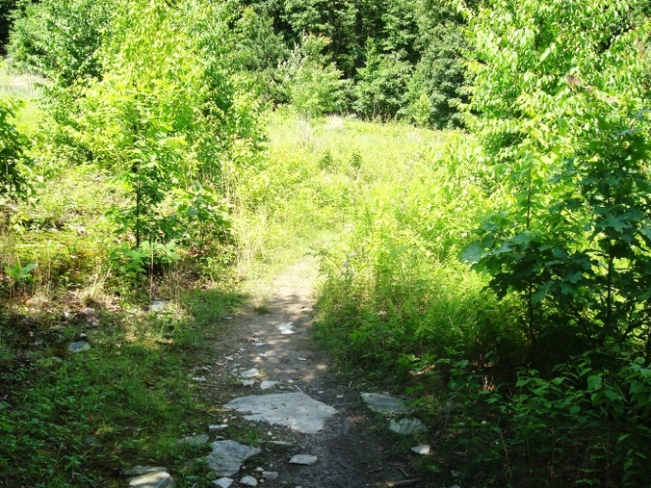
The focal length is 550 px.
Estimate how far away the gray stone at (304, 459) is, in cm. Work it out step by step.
Opposite edges: (289, 459), (317, 460)
True size ≈ 18.4 cm
Apparent size = sqrt((317 - 289)^2 + (460 - 459)^2) = 28 px
Distance = focal length * true size / apparent size = 550 * 18.4 / 28 = 361.4 cm
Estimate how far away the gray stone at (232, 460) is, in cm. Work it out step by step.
Opposite edges: (210, 452), (259, 452)
True size ≈ 32.0 cm
Apparent size = 259 - 210 = 49 px
Distance = focal length * true size / apparent size = 550 * 32.0 / 49 = 359.2 cm
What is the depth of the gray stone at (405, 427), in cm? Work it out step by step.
Opposite edges: (389, 428), (425, 426)
True size ≈ 26.3 cm
Apparent size = sqrt((425 - 389)^2 + (428 - 426)^2) = 36 px
Distance = focal length * true size / apparent size = 550 * 26.3 / 36 = 401.8 cm
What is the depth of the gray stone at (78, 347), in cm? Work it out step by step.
Opposite edges: (67, 349), (89, 344)
True size ≈ 18.9 cm
Apparent size = sqrt((89 - 67)^2 + (349 - 344)^2) = 23 px
Distance = focal length * true size / apparent size = 550 * 18.9 / 23 = 452.0 cm
